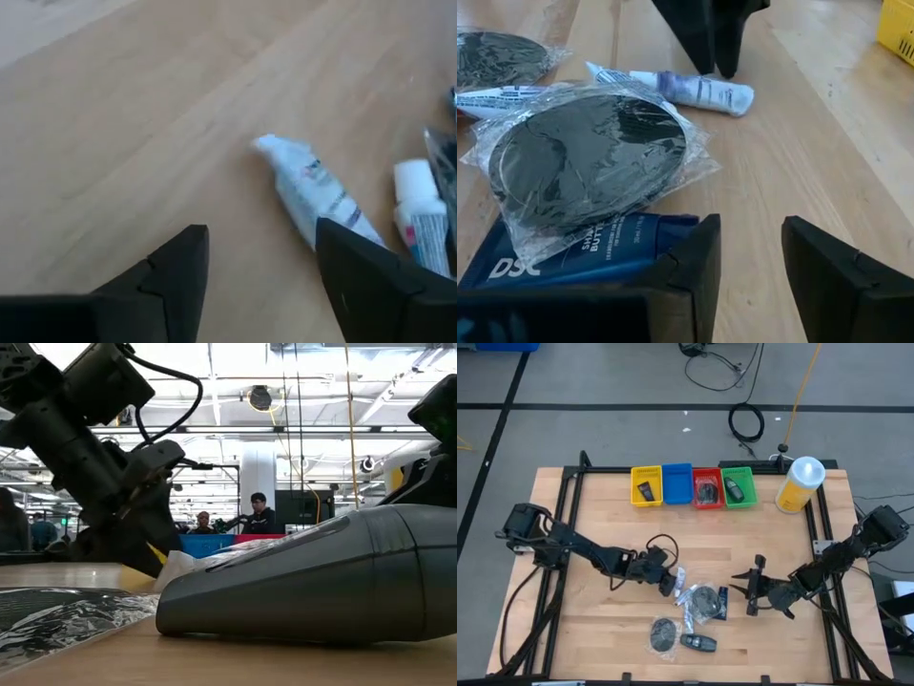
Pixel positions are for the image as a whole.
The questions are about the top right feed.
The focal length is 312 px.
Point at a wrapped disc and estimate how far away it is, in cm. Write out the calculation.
Pixel: (586, 156)
Opposite edges: (496, 199), (673, 107)
Size in the image = sqrt((673 - 496)^2 + (199 - 107)^2) = 199 px
Physical size: about 10.3 cm
Depth = focal length * physical size / size in the image = 312 * 10.3 / 199 = 16.1 cm
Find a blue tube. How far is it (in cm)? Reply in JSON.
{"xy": [577, 252], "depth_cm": 13.2}
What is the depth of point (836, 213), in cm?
19.4
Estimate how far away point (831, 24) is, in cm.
44.7
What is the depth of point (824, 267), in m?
0.07
